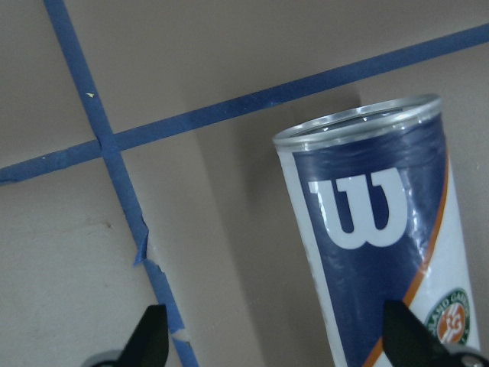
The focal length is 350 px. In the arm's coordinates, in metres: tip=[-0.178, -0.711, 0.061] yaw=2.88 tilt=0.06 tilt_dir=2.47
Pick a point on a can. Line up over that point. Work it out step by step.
Can: pixel (382, 244)
Going straight down, the gripper lands at: (260, 267)
Gap right in the picture ~ 0.045 m
Gap up in the picture ~ 0.035 m
Picture right, in the arm's axes = (cos(yaw), sin(yaw)) = (cos(2.88), sin(2.88)) = (-0.966, 0.259)
Picture up, in the arm's axes = (-sin(yaw), cos(yaw)) = (-0.259, -0.966)
Move = gap right * picture right + gap up * picture up = 0.045 * (-0.966, 0.259) + 0.035 * (-0.259, -0.966) = (-0.053, -0.022) m
Target = tip + move = (-0.178, -0.711) + (-0.053, -0.022) = (-0.231, -0.733) m
Distance to move = sqrt((-0.053)**2 + (-0.022)**2) = 0.057 m
Lined up before moving (within 0.02 m)? 0.057 >= 0.02, so no
